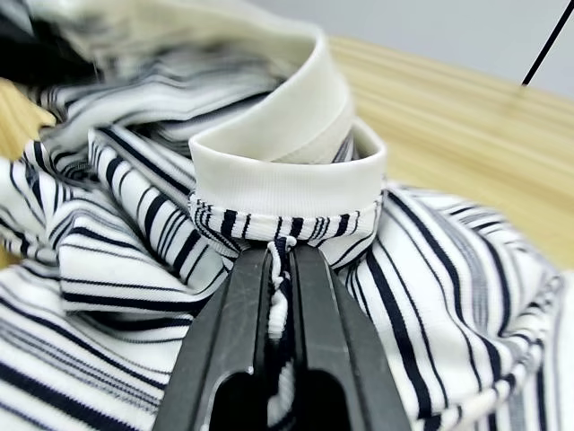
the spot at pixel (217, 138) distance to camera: 91 mm.
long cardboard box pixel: Not in frame.
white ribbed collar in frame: Yes.
